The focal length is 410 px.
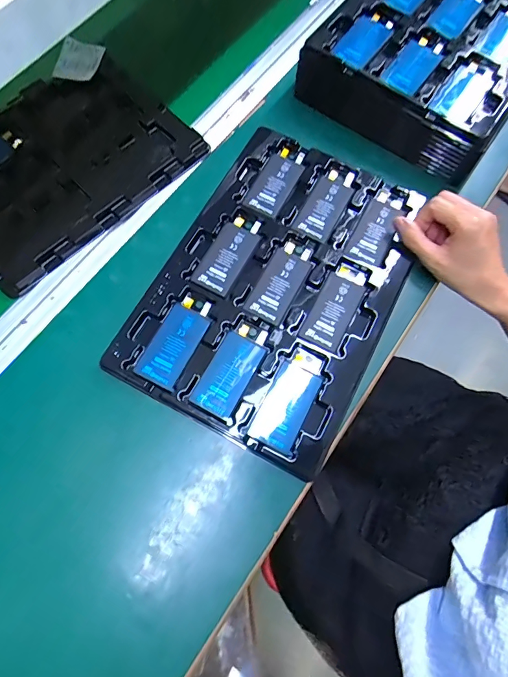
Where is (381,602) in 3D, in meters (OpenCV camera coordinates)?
(0.129, 0.268, 0.420)

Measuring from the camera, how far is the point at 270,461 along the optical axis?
1.237ft

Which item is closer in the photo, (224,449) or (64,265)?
(224,449)

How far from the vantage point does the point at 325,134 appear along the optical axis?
0.50 m

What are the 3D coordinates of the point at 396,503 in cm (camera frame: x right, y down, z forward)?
(15.5, 18.0, 45.2)

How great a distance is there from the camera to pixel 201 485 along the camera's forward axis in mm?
373

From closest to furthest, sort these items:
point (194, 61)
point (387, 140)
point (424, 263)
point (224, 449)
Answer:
1. point (224, 449)
2. point (424, 263)
3. point (387, 140)
4. point (194, 61)

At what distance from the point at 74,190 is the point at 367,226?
32.6cm

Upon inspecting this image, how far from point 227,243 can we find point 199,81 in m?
0.73

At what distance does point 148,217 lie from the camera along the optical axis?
0.45 m

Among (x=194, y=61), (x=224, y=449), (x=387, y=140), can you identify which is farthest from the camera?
(x=194, y=61)

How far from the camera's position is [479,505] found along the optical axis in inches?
16.05

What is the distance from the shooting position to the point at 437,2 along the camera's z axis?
434mm

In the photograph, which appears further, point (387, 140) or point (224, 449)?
point (387, 140)

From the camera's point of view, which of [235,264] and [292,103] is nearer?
[235,264]

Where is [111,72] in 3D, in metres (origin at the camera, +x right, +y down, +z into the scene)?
(-0.174, -0.325, 0.506)

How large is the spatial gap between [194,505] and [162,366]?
0.13 m

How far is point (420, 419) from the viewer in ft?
1.56

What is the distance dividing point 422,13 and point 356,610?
0.64m

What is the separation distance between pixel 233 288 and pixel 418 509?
30.0 cm

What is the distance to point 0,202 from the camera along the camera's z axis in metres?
0.46

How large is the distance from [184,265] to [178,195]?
9.2 centimetres

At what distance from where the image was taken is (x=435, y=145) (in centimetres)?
45.6
